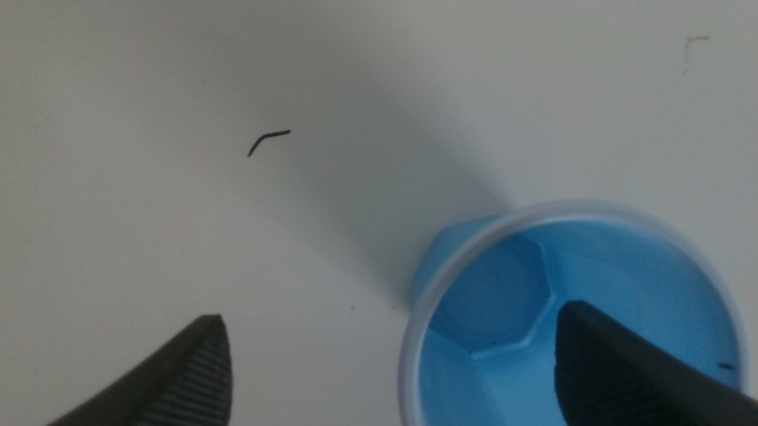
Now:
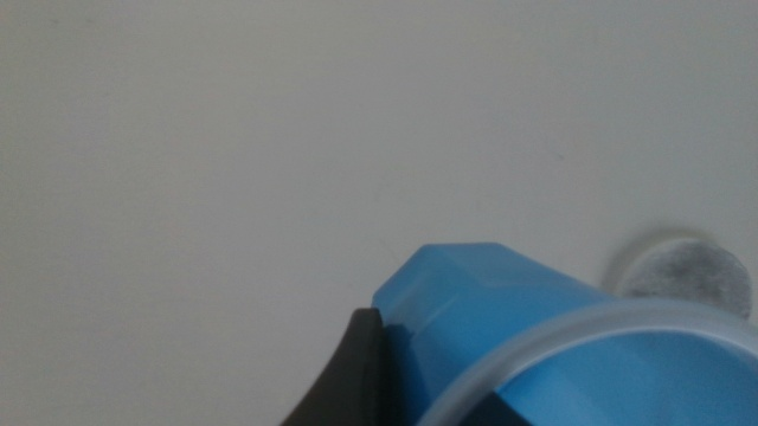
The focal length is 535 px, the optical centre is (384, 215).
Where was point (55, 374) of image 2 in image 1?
out of view
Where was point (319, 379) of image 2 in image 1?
on the gripper
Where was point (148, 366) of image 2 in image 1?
out of view
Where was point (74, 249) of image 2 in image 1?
out of view
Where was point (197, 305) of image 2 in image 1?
out of view
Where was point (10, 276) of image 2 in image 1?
out of view
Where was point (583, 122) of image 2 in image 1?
out of view
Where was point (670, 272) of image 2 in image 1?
out of view
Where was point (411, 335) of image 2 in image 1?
on the gripper
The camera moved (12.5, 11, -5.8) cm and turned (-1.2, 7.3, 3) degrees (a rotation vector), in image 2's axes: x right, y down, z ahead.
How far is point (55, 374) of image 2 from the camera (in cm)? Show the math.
Match in image 1: out of view, so can't triangulate
Estimated depth ≈ 25.7 cm
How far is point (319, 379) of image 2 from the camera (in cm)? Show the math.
Match in image 1: it moves with the camera, so can't triangulate
Estimated depth ≈ 8.7 cm
